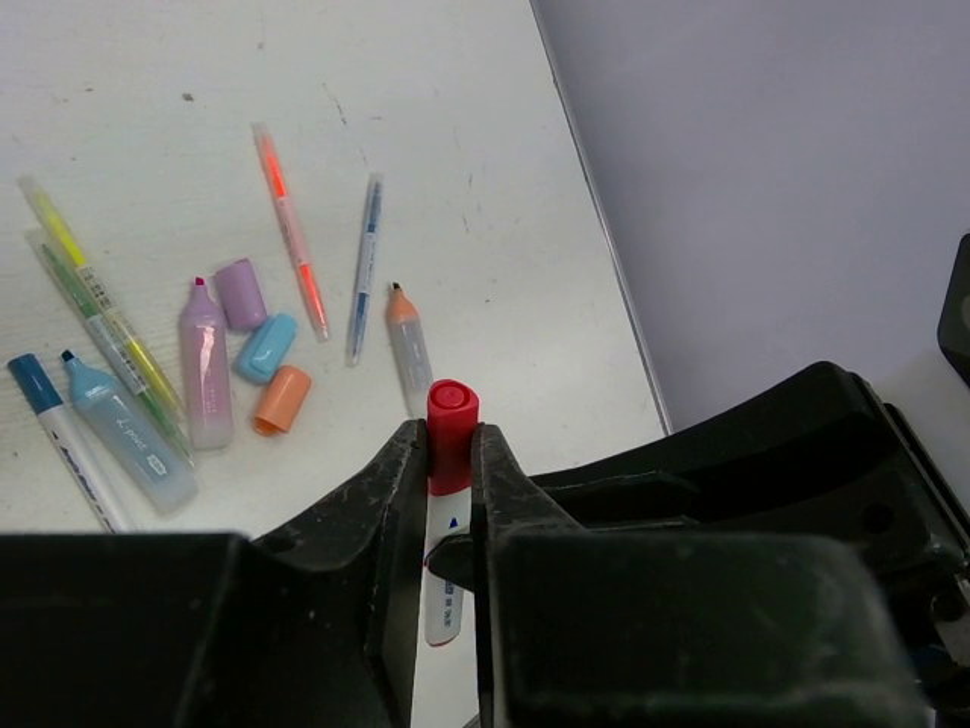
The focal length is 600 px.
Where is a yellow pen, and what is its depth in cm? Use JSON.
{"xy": [46, 211], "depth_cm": 32.0}
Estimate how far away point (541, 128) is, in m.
0.602
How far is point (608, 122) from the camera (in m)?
0.660
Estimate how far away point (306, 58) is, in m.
0.441
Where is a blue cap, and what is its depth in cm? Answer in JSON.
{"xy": [261, 357], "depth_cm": 37.1}
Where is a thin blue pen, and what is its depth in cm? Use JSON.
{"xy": [375, 188], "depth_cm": 46.1}
